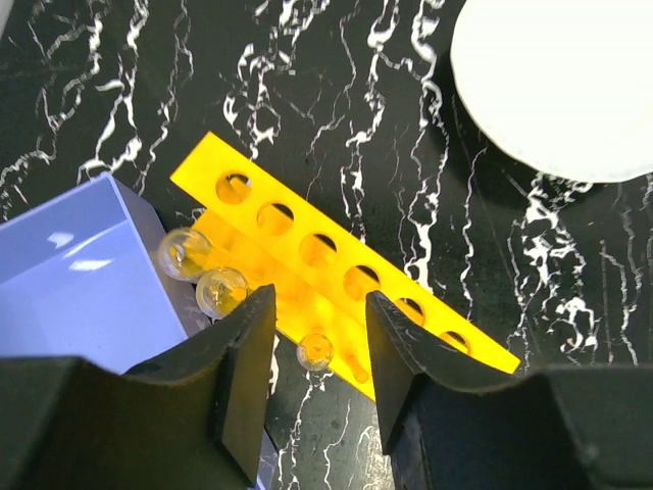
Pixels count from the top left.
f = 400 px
**Question:** How far apart are the fingertips and the blue bin seen at (x=85, y=290) in cm?
**Answer:** 24.9 cm

